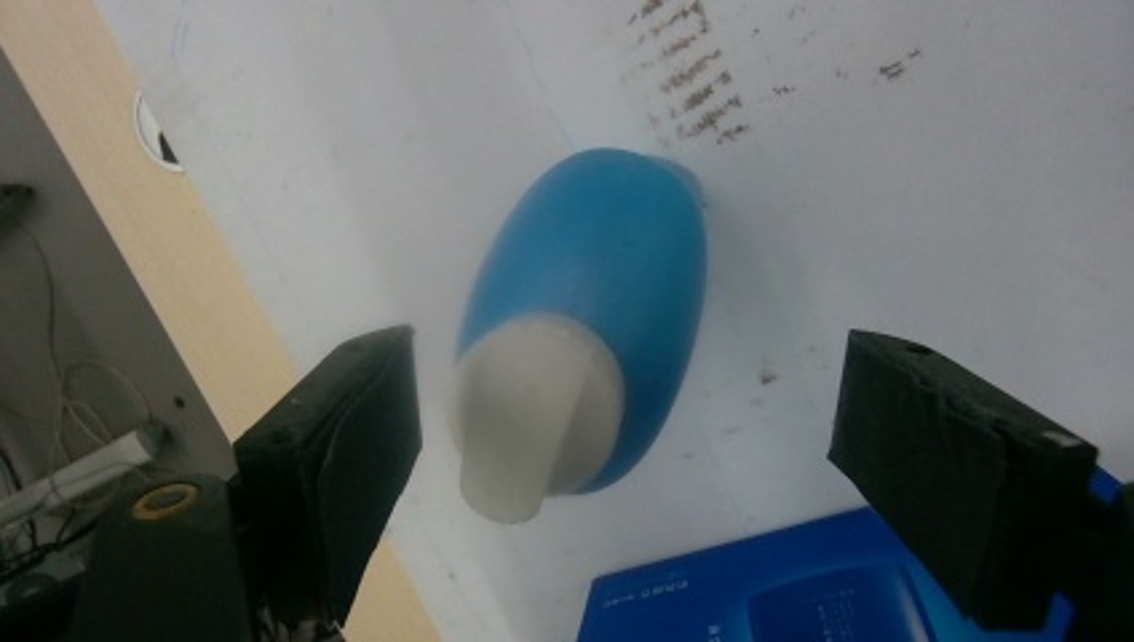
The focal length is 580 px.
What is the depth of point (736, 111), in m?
0.259
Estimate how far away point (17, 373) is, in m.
1.287
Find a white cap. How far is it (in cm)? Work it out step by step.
Pixel: (536, 405)
Edges: (523, 316), (551, 493)
Apparent span = sqrt((551 - 523)^2 + (493 - 316)^2) = 179 px
Real span ≈ 3.3 cm
Distance from the camera = focal length * real span / apparent span = 580 * 3.3 / 179 = 10.7 cm
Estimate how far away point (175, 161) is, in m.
0.344
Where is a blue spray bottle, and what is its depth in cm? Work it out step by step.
Pixel: (589, 290)
Edges: (465, 312), (683, 366)
Apparent span = sqrt((683 - 465)^2 + (366 - 312)^2) = 225 px
Real span ≈ 5.0 cm
Distance from the camera = focal length * real span / apparent span = 580 * 5.0 / 225 = 12.9 cm
